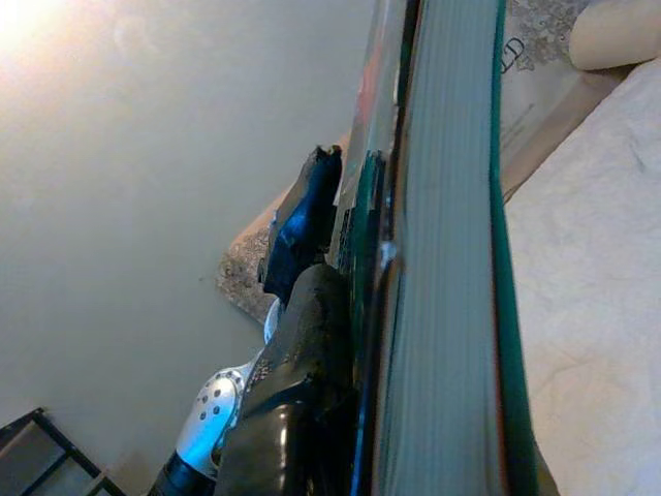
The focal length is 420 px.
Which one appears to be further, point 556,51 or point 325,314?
point 556,51

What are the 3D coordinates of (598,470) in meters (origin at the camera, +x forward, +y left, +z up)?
(0.364, -0.237, -0.192)

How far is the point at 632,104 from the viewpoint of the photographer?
3.086ft

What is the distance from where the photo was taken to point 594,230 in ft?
2.28

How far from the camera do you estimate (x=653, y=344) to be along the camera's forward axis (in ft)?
1.36

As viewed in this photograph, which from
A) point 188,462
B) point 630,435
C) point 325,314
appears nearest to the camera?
point 325,314

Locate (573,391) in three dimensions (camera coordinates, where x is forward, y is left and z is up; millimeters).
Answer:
(456, -271, -156)

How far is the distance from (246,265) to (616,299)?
87.4 centimetres

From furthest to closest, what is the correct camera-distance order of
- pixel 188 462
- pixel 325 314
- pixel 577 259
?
pixel 577 259
pixel 188 462
pixel 325 314

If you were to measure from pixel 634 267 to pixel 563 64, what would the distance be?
0.80 m

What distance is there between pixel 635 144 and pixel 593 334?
52.6cm

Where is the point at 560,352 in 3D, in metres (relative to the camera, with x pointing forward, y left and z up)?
(0.521, -0.292, -0.130)

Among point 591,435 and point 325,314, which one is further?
point 591,435

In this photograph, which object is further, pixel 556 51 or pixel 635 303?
pixel 556 51

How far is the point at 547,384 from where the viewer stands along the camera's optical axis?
0.50 metres

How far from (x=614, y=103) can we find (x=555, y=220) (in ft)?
1.45

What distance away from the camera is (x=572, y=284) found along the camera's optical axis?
0.62 m

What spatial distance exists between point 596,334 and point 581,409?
109 millimetres

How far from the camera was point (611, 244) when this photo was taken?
62.2cm

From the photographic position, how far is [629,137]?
0.85m

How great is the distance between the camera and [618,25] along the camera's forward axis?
97.3cm

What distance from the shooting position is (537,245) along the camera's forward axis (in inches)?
32.15

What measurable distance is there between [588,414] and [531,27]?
3.414 ft
